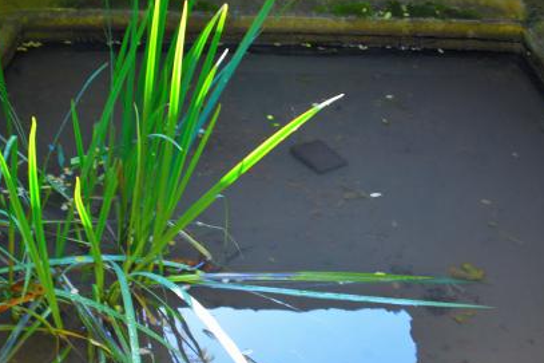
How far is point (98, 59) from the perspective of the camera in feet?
10.7

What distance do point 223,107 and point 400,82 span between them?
76 centimetres

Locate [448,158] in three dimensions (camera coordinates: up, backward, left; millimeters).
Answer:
(79, -2861, -610)

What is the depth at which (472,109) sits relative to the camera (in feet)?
10.4

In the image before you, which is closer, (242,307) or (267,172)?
(242,307)

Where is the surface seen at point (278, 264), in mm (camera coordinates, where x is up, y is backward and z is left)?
(-234, -2305, -18)

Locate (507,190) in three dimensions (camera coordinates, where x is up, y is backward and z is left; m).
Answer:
(-0.03, -2.73, -0.77)

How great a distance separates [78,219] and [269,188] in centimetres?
64

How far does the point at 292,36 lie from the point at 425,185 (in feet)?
3.58

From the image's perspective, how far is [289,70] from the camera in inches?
131

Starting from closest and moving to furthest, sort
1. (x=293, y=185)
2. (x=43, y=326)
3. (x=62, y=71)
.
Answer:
1. (x=43, y=326)
2. (x=293, y=185)
3. (x=62, y=71)

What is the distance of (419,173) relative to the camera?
277cm

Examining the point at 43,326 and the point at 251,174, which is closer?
the point at 43,326

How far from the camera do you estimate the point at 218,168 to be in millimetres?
2659

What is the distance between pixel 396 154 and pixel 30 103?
1316 millimetres

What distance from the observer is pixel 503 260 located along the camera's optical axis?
242 cm

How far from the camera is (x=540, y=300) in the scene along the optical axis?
2298 millimetres

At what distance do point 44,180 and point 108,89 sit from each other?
89 centimetres

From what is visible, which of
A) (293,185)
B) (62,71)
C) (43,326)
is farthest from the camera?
(62,71)

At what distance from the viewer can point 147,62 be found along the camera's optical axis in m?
1.70

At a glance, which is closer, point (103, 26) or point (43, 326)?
point (43, 326)

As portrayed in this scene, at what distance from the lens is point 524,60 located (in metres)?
3.56

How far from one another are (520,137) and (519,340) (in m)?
1.08
